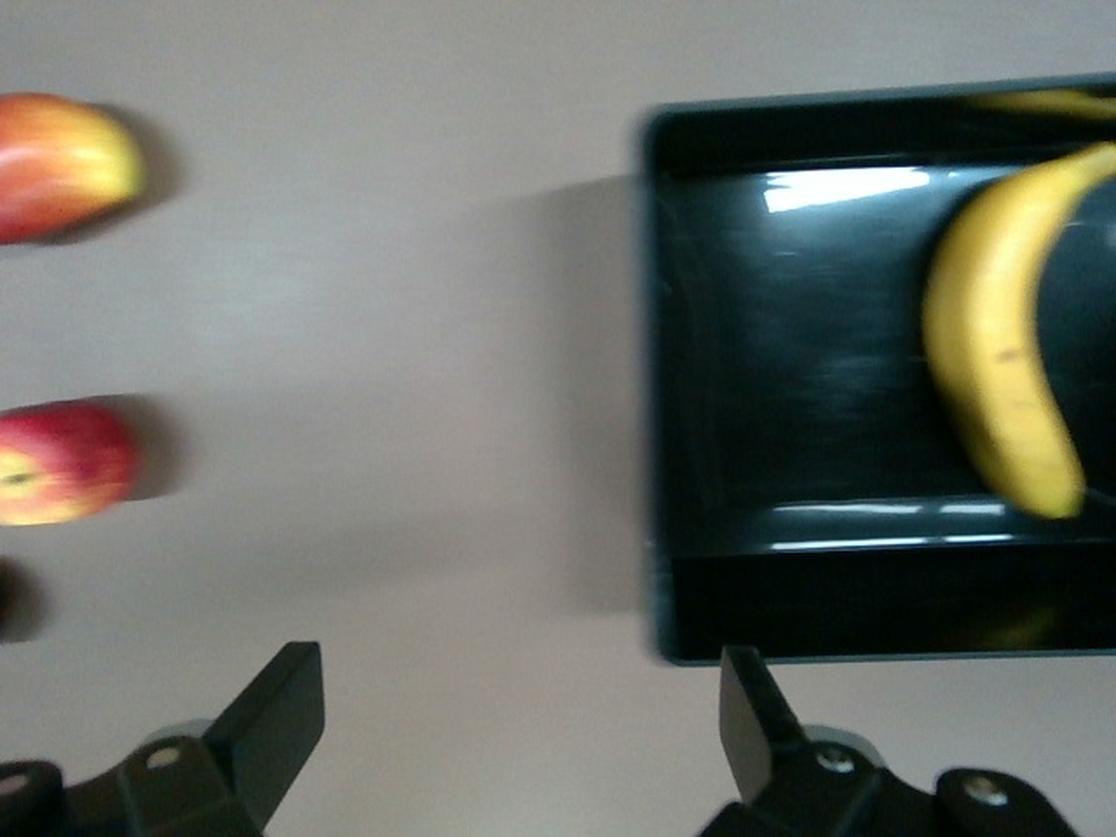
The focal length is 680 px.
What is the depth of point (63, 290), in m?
0.39
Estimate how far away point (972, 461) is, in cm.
38.6
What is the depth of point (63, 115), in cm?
33.0
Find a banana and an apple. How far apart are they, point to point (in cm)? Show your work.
Banana: at (994, 351), depth ≈ 33.2 cm
Apple: at (63, 464), depth ≈ 35.4 cm
Offset in the image plane ≈ 48.1 cm
Depth offset = 35.4 − 33.2 = 2.2 cm
Straight-line distance = √(offset in the image plane² + depth offset²) = √(48.1² + 2.2²) = 48.2 cm
